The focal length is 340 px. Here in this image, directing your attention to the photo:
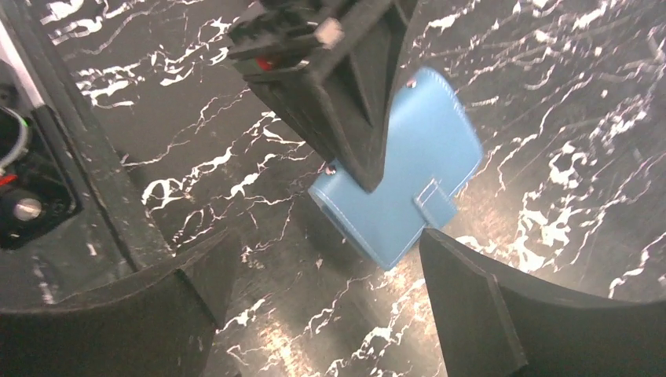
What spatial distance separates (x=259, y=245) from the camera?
11.33 inches

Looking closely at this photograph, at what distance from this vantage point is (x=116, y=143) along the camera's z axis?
0.32m

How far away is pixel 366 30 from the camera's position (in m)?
0.14

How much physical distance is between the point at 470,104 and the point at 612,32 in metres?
0.17

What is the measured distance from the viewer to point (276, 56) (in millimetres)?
141

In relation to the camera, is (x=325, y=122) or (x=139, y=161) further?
(x=139, y=161)

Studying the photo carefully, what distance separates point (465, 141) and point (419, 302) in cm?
13.3

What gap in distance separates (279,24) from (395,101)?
0.277 ft

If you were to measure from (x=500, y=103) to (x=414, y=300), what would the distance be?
0.20 meters

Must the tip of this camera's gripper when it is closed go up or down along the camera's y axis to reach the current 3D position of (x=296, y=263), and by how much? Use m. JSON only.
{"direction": "down", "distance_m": 0.040}

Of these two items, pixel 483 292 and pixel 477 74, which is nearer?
pixel 483 292

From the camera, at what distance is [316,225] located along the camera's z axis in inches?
11.49

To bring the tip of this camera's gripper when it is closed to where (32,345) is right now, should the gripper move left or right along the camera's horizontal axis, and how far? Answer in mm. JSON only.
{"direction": "left", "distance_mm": 42}

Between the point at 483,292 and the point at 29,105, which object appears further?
the point at 29,105

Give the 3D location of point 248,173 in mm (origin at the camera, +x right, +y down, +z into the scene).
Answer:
(-77, -16, 307)

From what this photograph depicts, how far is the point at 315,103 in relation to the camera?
0.14m

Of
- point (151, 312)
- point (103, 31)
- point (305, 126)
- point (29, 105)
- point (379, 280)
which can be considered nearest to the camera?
point (151, 312)

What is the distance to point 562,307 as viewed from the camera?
0.185 ft

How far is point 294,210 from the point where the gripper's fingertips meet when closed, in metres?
0.15

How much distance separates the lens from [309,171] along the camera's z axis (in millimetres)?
306

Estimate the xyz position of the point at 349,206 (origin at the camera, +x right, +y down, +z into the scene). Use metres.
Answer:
(0.009, 0.008, 0.189)

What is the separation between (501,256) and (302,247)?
165 mm

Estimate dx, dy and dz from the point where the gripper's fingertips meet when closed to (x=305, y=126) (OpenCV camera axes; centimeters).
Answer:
(-1.3, -5.2, 2.3)

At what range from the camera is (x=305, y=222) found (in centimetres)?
29.3

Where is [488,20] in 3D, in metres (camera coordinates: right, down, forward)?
(0.161, -0.178, 0.352)

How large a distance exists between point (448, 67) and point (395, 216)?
0.20m

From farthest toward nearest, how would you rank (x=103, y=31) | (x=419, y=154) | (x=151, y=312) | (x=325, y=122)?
(x=103, y=31) > (x=419, y=154) > (x=325, y=122) > (x=151, y=312)
